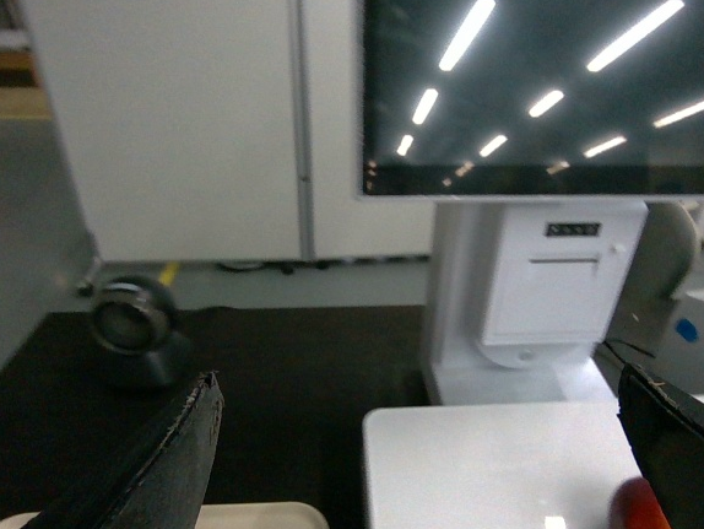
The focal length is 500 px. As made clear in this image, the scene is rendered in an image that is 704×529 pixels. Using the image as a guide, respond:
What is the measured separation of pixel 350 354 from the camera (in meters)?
0.634

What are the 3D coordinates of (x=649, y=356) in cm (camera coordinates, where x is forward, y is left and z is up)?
(58.8, -36.5, -11.3)

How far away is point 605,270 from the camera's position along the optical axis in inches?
16.75

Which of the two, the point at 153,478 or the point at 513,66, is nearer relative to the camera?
the point at 153,478

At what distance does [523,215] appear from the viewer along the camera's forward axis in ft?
1.302

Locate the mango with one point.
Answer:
[638, 521]

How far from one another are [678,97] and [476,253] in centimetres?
19.1

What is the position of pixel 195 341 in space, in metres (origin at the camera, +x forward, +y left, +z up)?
(0.656, 0.205, -0.102)

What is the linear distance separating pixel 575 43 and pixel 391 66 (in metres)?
0.120

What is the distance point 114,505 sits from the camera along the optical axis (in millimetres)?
68

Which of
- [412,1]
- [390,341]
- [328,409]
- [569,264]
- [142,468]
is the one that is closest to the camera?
[142,468]

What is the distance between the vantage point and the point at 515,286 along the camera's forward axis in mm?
430

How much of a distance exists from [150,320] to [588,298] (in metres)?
0.451

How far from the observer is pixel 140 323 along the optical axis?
1.826 ft

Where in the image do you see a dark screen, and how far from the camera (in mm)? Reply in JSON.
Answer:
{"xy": [558, 75], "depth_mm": 322}

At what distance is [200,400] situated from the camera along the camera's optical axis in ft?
0.298

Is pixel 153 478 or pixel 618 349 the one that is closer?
pixel 153 478

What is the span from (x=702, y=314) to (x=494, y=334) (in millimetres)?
236

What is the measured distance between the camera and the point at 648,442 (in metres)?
0.088
